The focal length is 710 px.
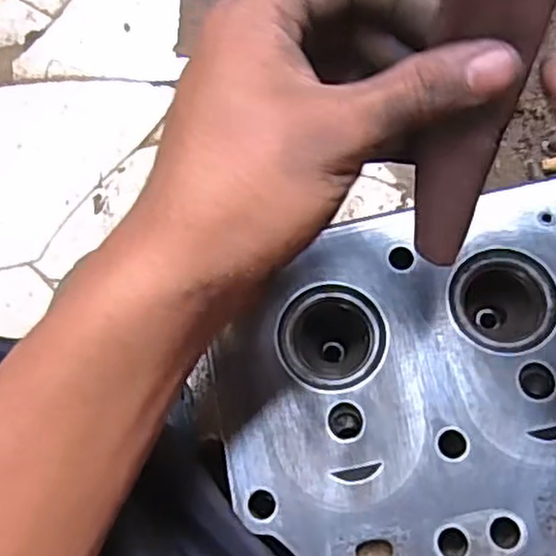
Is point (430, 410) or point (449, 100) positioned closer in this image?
point (449, 100)

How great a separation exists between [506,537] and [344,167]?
18.8 centimetres

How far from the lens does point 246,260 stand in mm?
207

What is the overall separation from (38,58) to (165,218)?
1.001 ft

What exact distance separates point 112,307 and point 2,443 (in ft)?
0.166

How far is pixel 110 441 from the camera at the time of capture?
217mm

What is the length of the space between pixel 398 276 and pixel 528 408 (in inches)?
3.25

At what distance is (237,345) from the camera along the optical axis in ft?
1.104

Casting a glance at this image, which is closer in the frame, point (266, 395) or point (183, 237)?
point (183, 237)

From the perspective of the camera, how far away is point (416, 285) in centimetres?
33.8

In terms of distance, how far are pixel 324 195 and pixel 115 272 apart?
6.5 centimetres

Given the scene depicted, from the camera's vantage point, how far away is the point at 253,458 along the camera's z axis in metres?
0.319

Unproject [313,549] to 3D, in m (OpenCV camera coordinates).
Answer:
(0.015, 0.115, 0.306)

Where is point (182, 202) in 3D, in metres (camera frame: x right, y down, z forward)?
(-0.028, -0.022, 0.203)

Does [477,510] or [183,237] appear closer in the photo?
[183,237]

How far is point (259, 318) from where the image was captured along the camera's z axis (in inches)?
13.30

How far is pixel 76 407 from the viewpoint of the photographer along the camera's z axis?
207 millimetres

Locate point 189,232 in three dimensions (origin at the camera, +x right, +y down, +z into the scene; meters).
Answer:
(-0.025, -0.013, 0.202)

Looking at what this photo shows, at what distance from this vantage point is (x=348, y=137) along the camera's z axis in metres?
0.205

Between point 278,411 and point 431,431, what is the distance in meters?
0.069

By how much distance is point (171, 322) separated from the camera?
208mm
